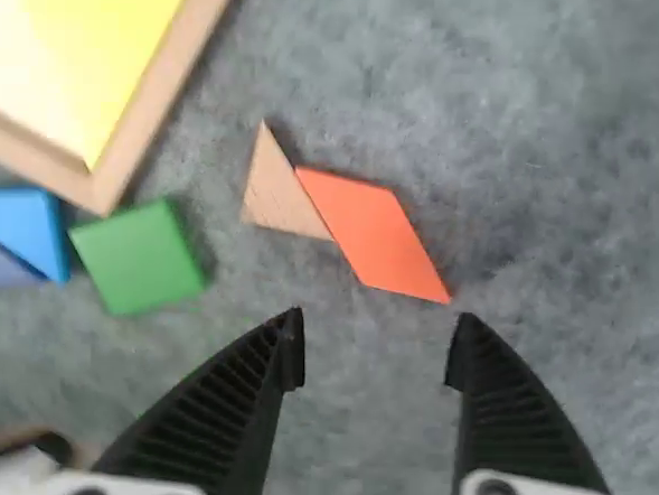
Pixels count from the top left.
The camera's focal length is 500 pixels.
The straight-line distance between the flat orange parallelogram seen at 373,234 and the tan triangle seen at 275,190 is 37 mm.
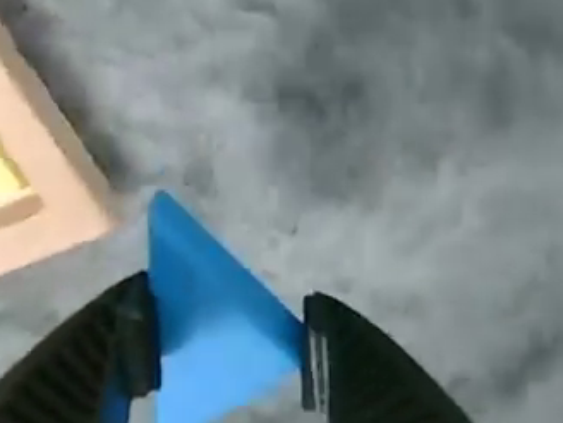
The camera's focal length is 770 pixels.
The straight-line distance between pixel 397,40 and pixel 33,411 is 82 mm.
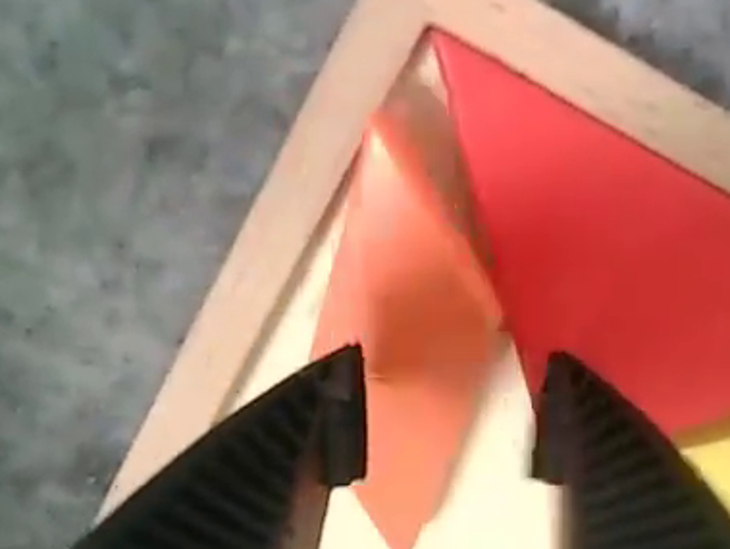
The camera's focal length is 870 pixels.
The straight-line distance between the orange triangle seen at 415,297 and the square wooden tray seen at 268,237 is 23 mm.
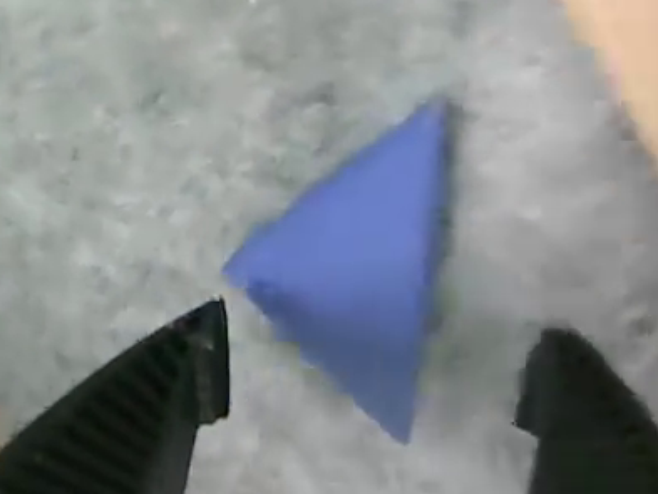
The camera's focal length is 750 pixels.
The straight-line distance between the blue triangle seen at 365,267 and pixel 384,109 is 26 mm.
